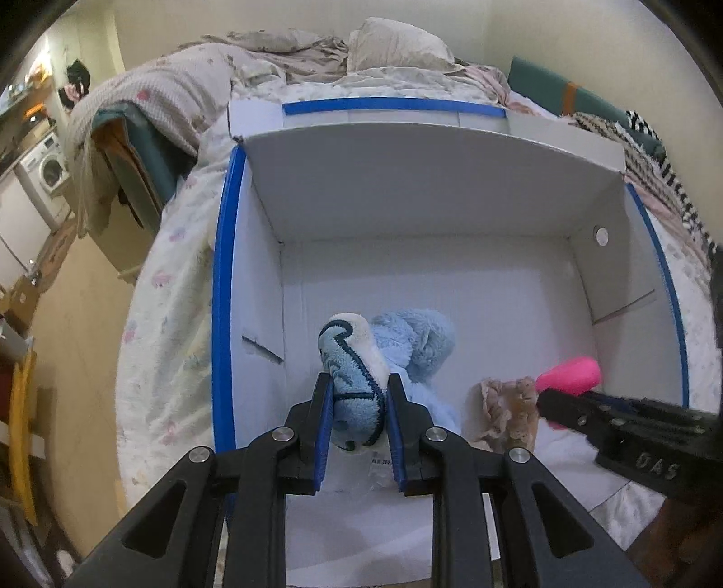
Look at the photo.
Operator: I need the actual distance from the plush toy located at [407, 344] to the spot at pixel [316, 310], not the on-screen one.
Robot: 4.3 inches
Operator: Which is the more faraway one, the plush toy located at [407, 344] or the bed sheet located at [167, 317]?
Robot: the bed sheet
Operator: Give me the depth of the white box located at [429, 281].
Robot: 9.4 inches
